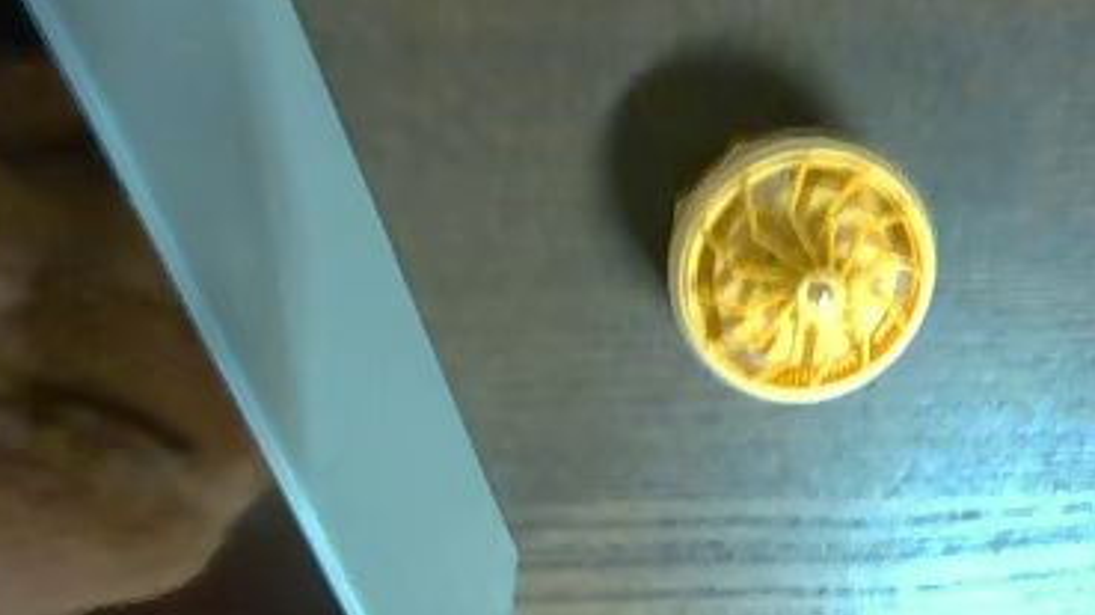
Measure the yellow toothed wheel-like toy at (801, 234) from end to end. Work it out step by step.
Physical size ≈ 5.2 cm
Edge pixels: (801, 138), (801, 402)
Apparent size = 402 - 138 = 264 px
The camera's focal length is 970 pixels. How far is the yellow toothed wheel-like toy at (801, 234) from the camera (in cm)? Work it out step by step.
Depth = focal length × physical size / apparent size = 970 × 5.2 / 264 = 19.1 cm
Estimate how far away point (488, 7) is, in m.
0.18
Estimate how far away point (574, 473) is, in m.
0.23
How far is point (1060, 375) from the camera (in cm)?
22.8
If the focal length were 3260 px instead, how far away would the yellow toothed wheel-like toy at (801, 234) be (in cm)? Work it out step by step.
Depth = focal length × physical size / apparent size = 3260 × 5.2 / 264 = 64.2 cm
